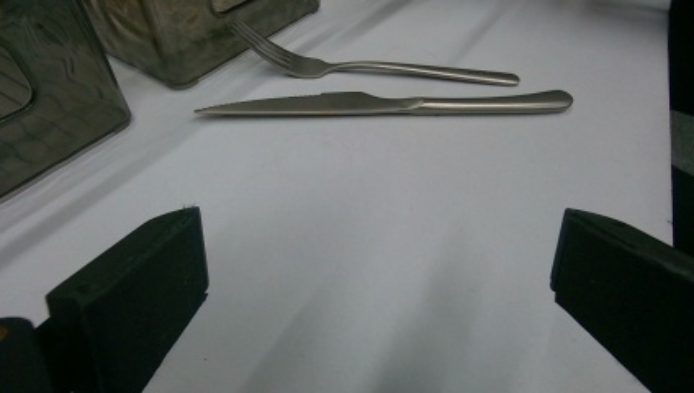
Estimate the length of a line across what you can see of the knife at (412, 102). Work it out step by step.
Physical size ≈ 22.1 cm
Edges: (218, 104), (571, 102)
Apparent size = √((571 − 218)² + (104 − 102)²) = 353 px
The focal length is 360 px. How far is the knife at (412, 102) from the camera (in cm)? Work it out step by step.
Distance = focal length × physical size ÷ apparent size = 360 × 22.1 ÷ 353 = 22.5 cm
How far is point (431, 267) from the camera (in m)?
0.155
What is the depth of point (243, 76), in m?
0.225
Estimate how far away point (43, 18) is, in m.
0.137
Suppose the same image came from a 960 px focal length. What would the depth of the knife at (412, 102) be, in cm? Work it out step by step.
Distance = focal length × physical size ÷ apparent size = 960 × 22.1 ÷ 353 = 60.1 cm
